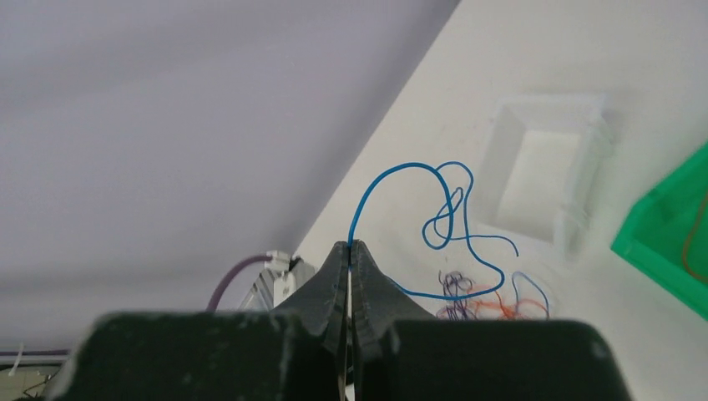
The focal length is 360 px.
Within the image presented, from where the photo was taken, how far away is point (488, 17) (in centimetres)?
58.8

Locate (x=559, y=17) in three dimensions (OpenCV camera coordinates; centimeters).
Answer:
(28.8, -26.2, 50.1)

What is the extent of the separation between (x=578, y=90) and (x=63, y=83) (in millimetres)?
679

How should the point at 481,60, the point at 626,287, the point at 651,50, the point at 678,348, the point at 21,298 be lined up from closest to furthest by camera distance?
the point at 678,348 → the point at 626,287 → the point at 651,50 → the point at 481,60 → the point at 21,298

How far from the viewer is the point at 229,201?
27.54 inches

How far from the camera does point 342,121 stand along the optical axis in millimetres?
723

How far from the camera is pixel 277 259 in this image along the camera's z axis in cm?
36.3

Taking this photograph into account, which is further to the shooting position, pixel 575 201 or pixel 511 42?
pixel 511 42

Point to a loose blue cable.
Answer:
(442, 220)

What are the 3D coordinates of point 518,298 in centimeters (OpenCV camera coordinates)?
(19.8, 11.5, 43.5)

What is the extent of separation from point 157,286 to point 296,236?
0.993 feet

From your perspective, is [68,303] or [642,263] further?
[68,303]

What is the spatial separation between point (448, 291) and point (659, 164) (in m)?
0.280

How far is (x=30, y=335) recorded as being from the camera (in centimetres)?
66.5

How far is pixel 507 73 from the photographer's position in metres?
0.535

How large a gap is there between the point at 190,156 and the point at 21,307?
15.83 inches

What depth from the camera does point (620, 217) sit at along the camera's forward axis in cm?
38.6

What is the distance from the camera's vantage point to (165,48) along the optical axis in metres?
0.515
